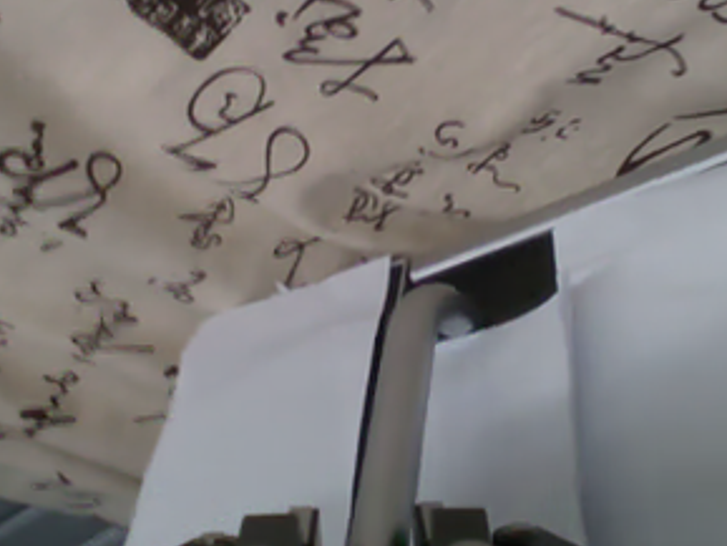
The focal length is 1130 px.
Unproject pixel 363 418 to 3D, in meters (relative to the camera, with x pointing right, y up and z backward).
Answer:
(0.000, -0.041, -0.323)

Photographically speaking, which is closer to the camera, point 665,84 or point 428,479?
point 428,479

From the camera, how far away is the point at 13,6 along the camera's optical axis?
35.3 cm

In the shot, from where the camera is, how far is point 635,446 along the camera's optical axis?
265mm

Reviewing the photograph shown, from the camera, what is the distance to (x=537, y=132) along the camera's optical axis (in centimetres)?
35.7

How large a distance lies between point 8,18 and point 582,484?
22.7 cm

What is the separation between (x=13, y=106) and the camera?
1.214ft

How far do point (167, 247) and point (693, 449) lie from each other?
0.207 m

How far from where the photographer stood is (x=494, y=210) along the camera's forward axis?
37.2 centimetres

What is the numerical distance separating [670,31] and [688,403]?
11.5cm

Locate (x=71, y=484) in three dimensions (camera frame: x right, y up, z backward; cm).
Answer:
(-12.4, -9.0, -49.2)

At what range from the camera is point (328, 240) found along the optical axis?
0.387m

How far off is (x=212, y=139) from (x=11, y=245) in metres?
0.111

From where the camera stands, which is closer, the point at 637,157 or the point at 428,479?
the point at 428,479

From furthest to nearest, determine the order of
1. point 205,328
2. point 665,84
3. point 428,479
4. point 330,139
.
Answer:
point 205,328
point 330,139
point 665,84
point 428,479

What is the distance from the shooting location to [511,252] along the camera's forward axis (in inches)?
13.27

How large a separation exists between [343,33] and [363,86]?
1.8cm

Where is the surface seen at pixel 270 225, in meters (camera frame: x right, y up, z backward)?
(-0.032, 0.016, -0.389)

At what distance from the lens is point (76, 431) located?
1.527ft

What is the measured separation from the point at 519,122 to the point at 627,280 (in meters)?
0.074

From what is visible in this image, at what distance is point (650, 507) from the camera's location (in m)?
0.253

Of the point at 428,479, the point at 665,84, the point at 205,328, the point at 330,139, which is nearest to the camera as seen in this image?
the point at 428,479
